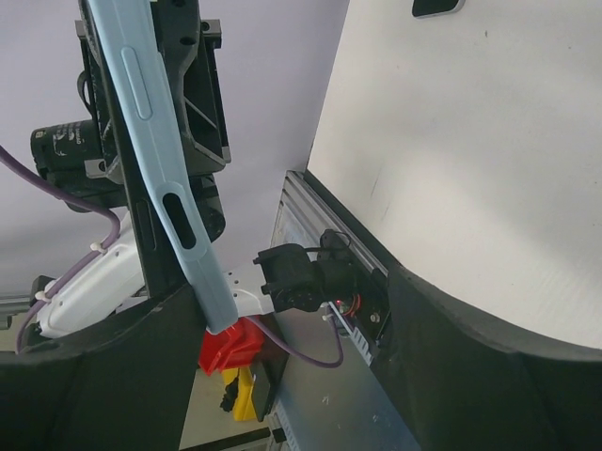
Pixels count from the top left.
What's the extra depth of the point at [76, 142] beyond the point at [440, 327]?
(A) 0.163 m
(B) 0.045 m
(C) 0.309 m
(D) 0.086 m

A

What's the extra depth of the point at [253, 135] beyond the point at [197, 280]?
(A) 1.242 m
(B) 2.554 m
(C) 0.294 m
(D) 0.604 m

D

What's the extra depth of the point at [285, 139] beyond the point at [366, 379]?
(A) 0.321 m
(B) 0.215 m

B

